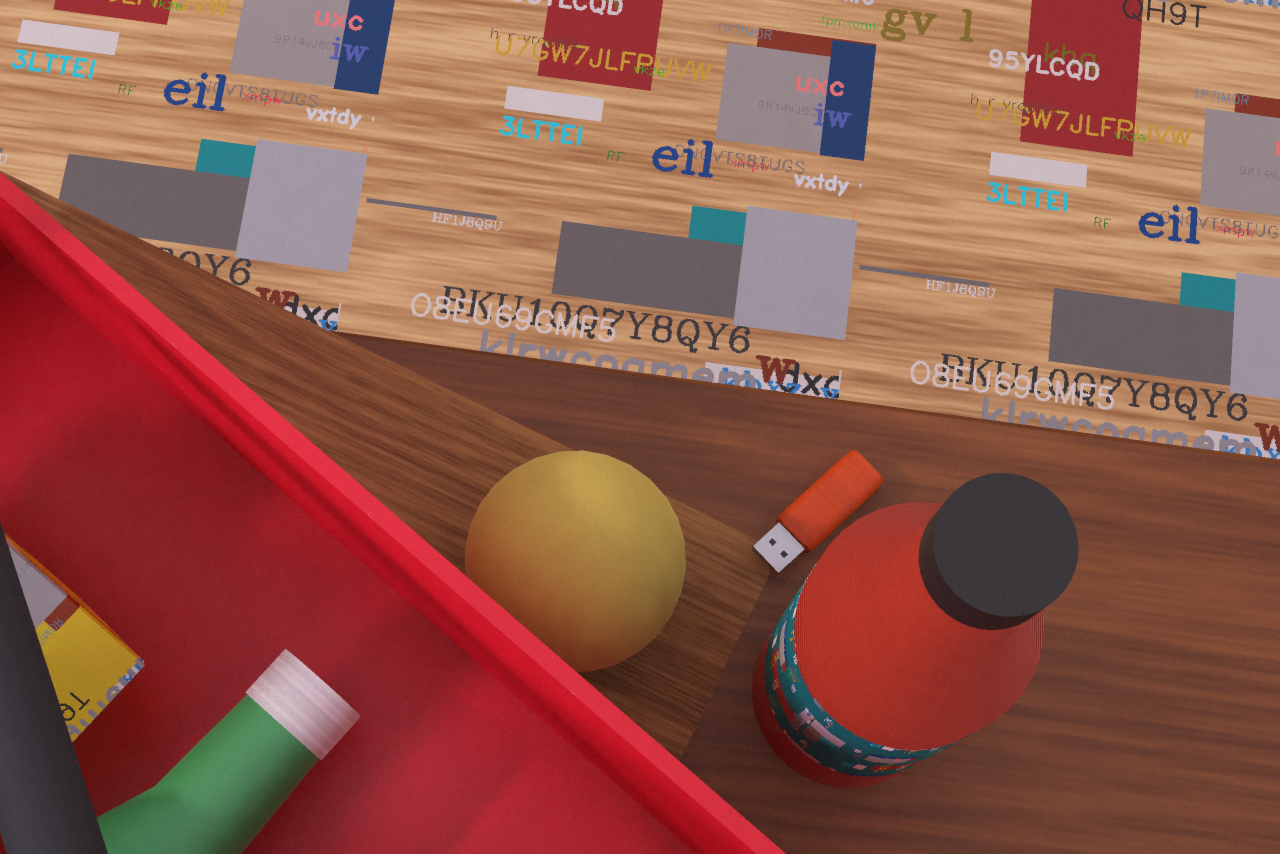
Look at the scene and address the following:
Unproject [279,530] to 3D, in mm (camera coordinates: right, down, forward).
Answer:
(-114, 33, 637)

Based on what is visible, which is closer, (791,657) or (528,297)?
(791,657)

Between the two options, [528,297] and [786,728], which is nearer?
[786,728]

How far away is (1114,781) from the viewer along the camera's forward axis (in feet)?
2.070

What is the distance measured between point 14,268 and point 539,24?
2.475ft

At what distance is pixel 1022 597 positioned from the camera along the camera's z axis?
409mm

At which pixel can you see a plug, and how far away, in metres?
[818, 511], 0.639 metres

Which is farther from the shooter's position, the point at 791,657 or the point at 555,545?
the point at 555,545

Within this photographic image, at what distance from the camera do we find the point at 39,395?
645mm

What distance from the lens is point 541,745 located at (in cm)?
62.3

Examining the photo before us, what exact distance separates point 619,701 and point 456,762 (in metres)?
0.054

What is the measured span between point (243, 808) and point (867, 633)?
0.667ft

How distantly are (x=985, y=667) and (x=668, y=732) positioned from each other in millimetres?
182

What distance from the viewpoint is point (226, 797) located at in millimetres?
571

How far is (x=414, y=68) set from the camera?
1.352 m

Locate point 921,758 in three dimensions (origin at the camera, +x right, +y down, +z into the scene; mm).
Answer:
(77, 90, 547)

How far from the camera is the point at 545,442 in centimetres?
65.1

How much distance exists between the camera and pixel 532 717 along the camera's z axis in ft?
2.051
